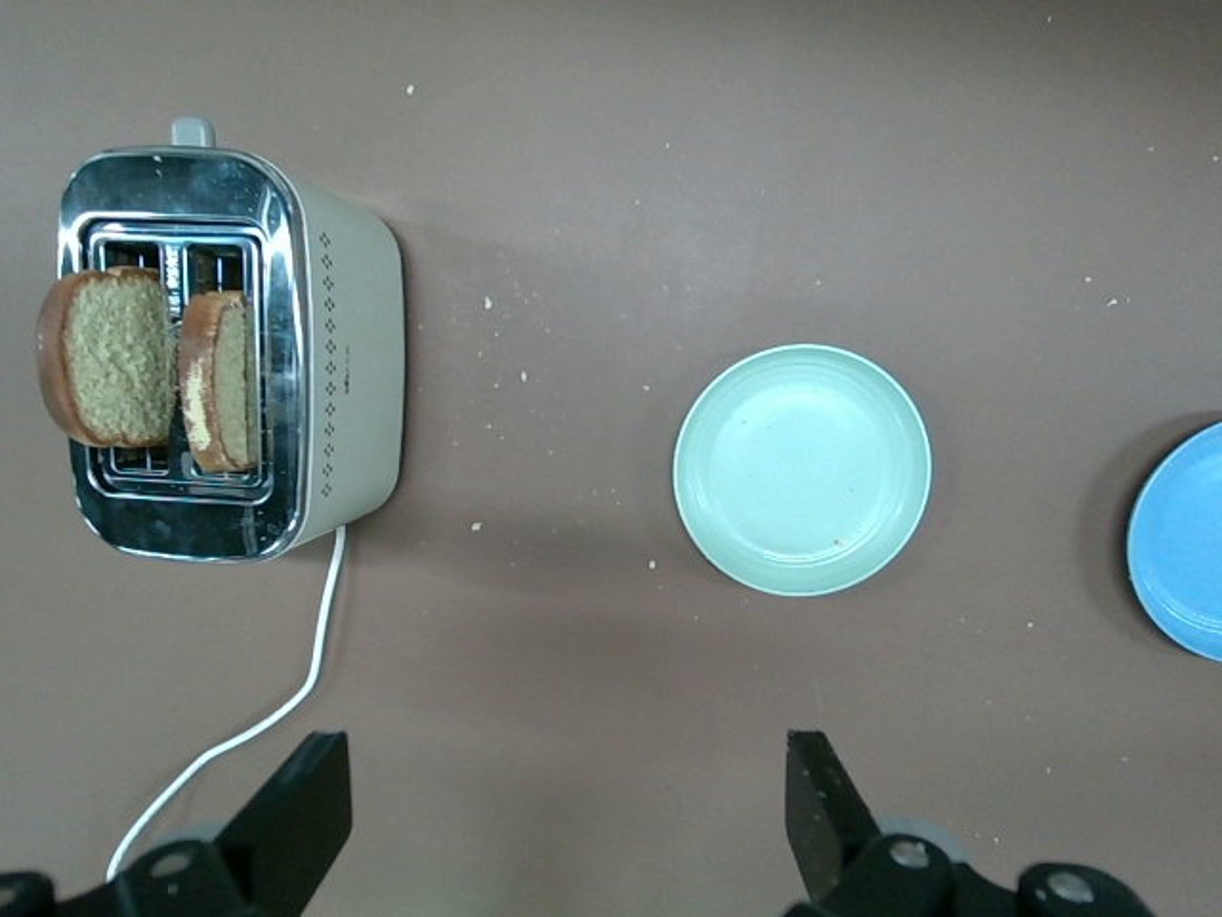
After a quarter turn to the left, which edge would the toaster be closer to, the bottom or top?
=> bottom
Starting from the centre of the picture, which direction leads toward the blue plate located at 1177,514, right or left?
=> right
